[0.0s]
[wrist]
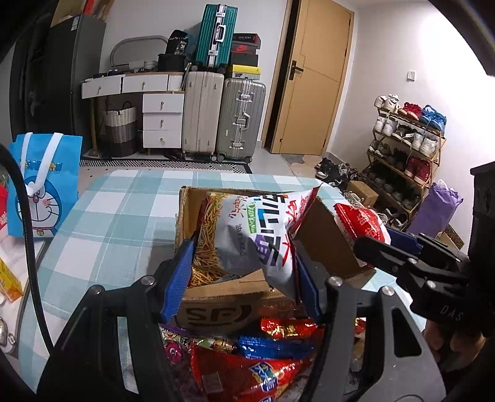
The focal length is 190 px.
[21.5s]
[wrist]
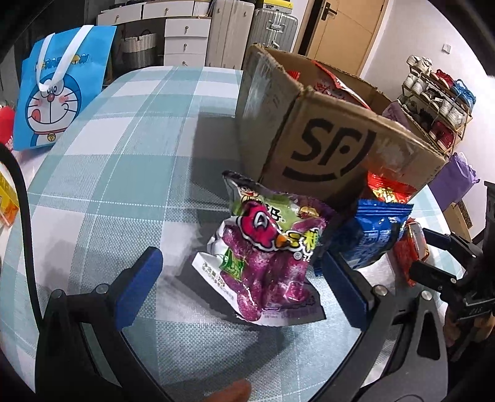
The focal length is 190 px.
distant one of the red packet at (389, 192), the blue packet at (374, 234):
The red packet.
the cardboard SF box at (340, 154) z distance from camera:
0.13 meters.
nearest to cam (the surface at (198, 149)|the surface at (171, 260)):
The surface at (171, 260).
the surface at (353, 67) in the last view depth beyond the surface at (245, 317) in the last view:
1.91 meters.
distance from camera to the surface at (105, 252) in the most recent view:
0.14 meters.
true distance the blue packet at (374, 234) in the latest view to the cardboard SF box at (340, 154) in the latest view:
0.07 meters.
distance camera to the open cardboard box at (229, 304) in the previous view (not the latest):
0.18 meters.
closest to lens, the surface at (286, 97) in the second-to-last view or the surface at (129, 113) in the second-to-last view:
The surface at (129, 113) in the second-to-last view.
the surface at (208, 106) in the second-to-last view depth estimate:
1.85 meters.
